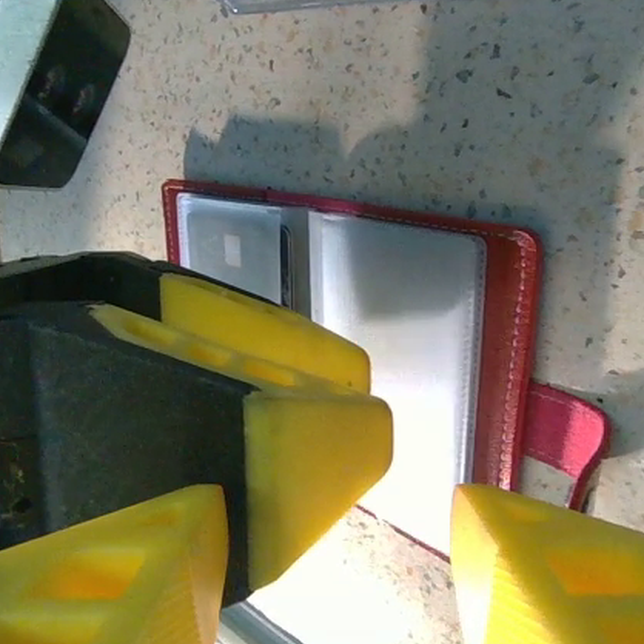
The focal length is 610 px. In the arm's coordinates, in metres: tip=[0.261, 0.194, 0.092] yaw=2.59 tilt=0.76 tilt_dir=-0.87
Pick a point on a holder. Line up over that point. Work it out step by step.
Holder: pixel (407, 333)
Where the gripper would land: (556, 365)
Gap right in the image: about -0.040 m
Gap up in the image: about 0.002 m
Image right, in the arm's axes = (cos(yaw), sin(yaw)) = (cos(2.59), sin(2.59)) = (-0.852, 0.524)
Image up, in the arm's axes = (-sin(yaw), cos(yaw)) = (-0.524, -0.852)
Move = gap right * image right + gap up * image up = -0.040 * (-0.852, 0.524) + 0.002 * (-0.524, -0.852) = (0.033, -0.023) m
Goal = tip + move = (0.261, 0.194) + (0.033, -0.023) = (0.294, 0.171) m
Distance to move = sqrt(0.033^2 + (-0.023)^2) = 0.040 m
Already lined up (within 0.02 m)? 0.040 >= 0.02, so no
